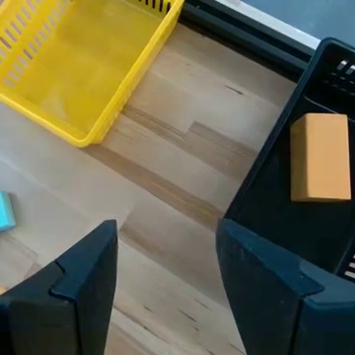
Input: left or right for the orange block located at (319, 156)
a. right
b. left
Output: a
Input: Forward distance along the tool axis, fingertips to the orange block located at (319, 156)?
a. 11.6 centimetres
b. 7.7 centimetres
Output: a
